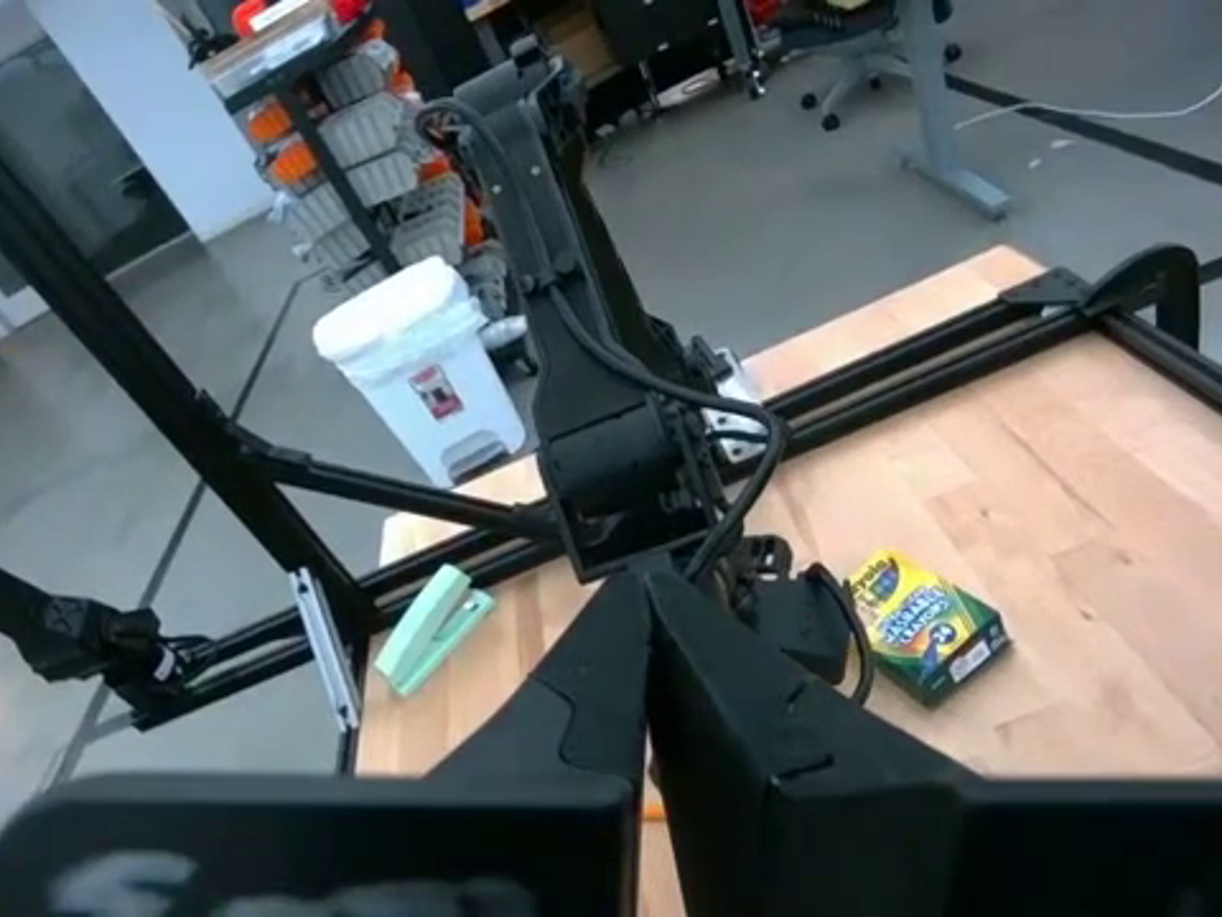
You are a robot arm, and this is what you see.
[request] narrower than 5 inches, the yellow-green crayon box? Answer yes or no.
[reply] yes
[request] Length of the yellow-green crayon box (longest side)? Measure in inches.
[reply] Roughly 4.0 inches at its longest.
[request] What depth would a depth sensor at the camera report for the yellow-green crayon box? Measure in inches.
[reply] 20.6 inches.
